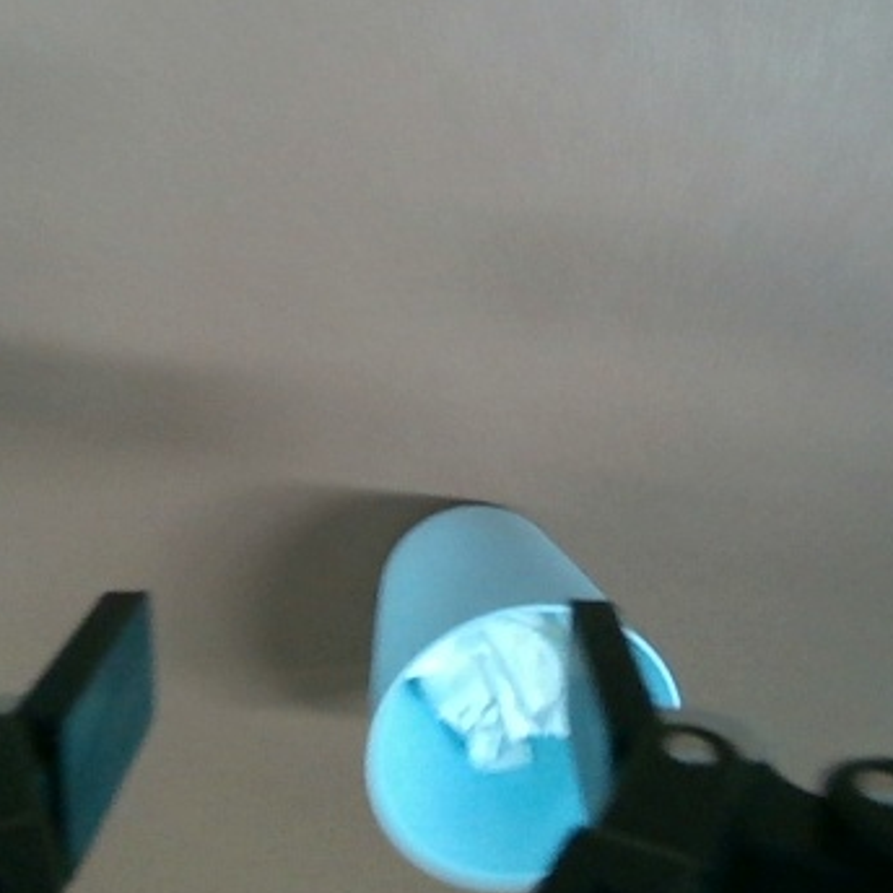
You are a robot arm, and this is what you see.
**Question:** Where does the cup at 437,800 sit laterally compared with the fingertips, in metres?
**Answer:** 0.014 metres right

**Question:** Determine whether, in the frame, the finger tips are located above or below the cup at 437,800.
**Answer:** above

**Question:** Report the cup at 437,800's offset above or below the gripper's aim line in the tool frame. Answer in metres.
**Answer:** 0.066 metres down

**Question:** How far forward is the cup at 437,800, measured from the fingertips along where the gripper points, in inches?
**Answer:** roughly 2.8 inches

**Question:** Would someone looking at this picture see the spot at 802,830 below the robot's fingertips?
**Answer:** yes

